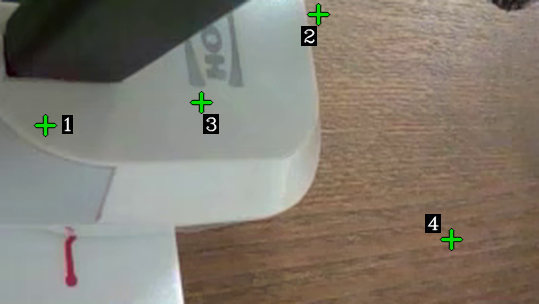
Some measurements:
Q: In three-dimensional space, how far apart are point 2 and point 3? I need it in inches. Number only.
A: 4.1
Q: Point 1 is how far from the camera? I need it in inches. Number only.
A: 2.8
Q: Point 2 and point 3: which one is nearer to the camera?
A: point 3
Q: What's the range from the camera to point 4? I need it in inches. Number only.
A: 7.5
